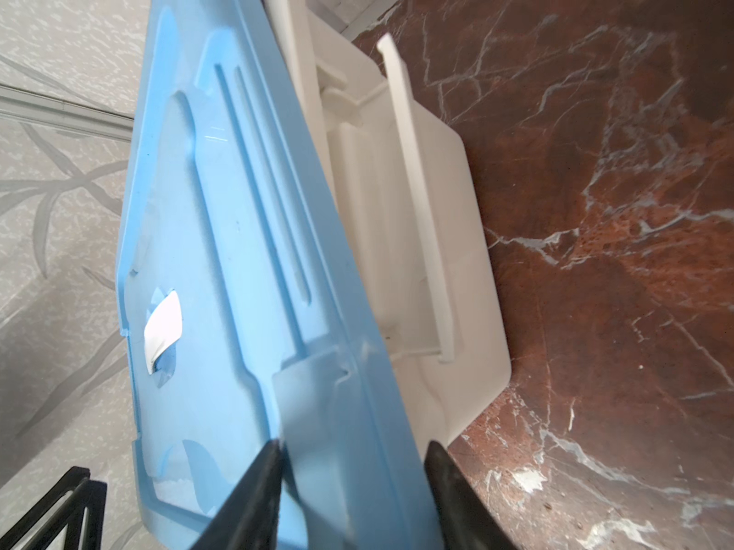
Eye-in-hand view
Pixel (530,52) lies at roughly 211mm from the camera.
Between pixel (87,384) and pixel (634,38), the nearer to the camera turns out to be pixel (634,38).
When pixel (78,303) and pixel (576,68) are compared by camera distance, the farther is pixel (78,303).
